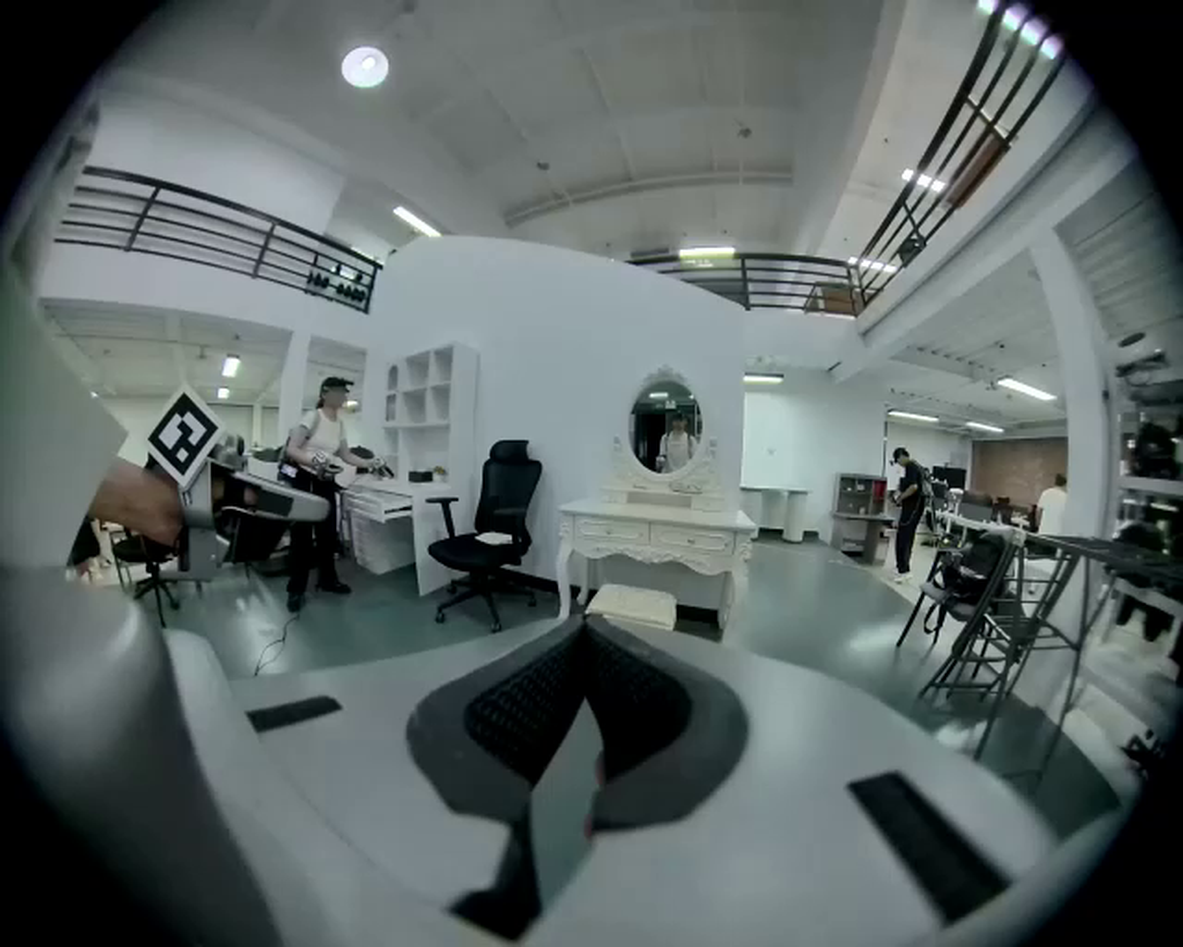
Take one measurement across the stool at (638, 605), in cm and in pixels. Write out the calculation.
Real size ≈ 35.6 cm
Opposite edges: (594, 596), (676, 613)
Size in pixels = √((676 - 594)² + (613 - 596)²) = 84 px
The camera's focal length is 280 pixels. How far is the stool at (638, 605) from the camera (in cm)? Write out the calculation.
Depth = focal length · real size / size in pixels = 280 · 35.6 / 84 = 118.7 cm
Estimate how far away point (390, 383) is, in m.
2.20
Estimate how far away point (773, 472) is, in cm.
368.3
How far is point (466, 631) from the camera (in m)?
1.43
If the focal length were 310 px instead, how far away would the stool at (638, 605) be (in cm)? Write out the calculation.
Depth = focal length · real size / size in pixels = 310 · 35.6 / 84 = 131.4 cm
